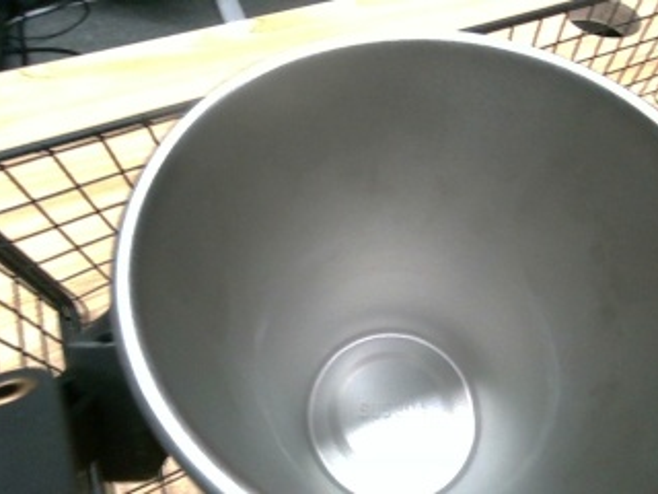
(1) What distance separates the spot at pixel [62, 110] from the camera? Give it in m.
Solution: Around 0.249 m
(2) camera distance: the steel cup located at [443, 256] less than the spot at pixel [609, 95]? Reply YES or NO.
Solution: NO
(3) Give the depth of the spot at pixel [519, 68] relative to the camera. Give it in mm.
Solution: Around 77 mm
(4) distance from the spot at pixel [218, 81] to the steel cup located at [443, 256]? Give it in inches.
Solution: Around 7.7 in
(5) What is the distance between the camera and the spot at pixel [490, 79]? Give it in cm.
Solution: Around 8.0 cm
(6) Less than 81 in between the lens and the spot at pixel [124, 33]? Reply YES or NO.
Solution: YES
